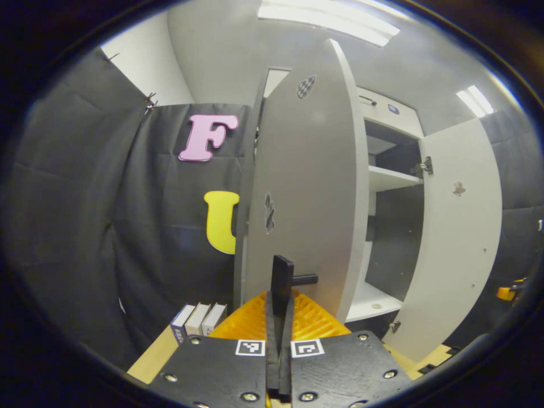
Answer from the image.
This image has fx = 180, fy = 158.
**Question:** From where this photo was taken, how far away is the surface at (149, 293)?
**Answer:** 22.8 inches

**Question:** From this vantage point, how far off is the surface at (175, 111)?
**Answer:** 26.5 inches

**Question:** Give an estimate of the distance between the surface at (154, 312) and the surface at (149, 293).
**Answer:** 4.9 inches

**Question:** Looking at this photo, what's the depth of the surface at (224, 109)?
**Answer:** 27.5 inches

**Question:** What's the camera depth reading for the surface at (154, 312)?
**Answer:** 22.5 inches

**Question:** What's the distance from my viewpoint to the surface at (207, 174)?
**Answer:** 26.0 inches

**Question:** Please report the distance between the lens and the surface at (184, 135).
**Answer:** 26.2 inches

